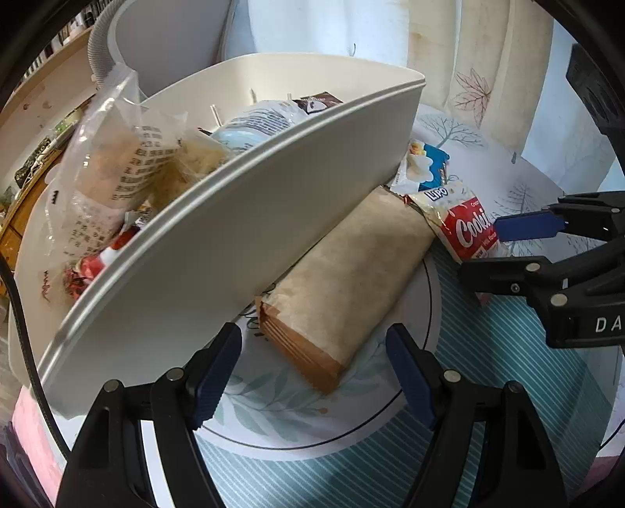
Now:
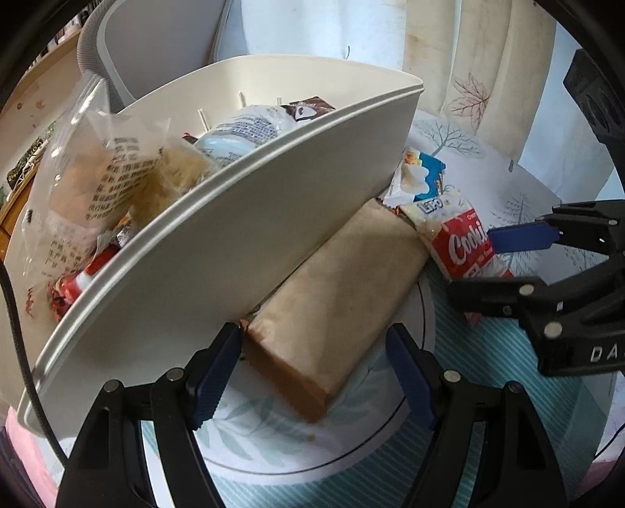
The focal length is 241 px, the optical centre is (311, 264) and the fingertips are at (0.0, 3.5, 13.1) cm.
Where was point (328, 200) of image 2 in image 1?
[338, 187]
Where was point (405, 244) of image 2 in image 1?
[411, 227]
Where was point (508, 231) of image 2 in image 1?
[514, 220]
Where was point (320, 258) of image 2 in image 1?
[332, 238]
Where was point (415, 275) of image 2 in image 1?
[422, 255]
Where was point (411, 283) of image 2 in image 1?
[418, 262]
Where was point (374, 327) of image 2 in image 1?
[383, 302]
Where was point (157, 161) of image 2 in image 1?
[176, 150]
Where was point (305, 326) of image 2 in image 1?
[319, 300]
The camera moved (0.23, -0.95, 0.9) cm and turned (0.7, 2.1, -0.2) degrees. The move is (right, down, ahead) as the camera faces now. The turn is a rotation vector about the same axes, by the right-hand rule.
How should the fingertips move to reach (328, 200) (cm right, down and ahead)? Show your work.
Match in image 1: (338, 187)
Lens distortion: too large to triangulate
Depth ≈ 11.2 cm
Right of the camera = (x - centre x) · depth / focal length = (328 - 311) · 11.2 / 241 = 0.8 cm
Down from the camera = (y - centre y) · depth / focal length = (200 - 264) · 11.2 / 241 = -3.0 cm
From the fingertips = (right, down, depth) - fingertips = (0.8, -3.0, 11.2) - (0.0, 3.5, 13.1) = (0.8, -6.5, -1.9) cm
If I closed now, would that point be between the fingertips? no
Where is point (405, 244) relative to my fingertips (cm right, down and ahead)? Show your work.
Match in image 1: (411, 227)
Lens distortion: too large to triangulate
Depth ≈ 13.2 cm
Right of the camera ≈ 5.5 cm
Down from the camera ≈ -1.2 cm
From the fingertips = (right, down, depth) - fingertips = (5.5, -1.2, 13.2) - (0.0, 3.5, 13.1) = (5.5, -4.7, 0.1) cm
If I closed now, would that point be between the fingertips? no
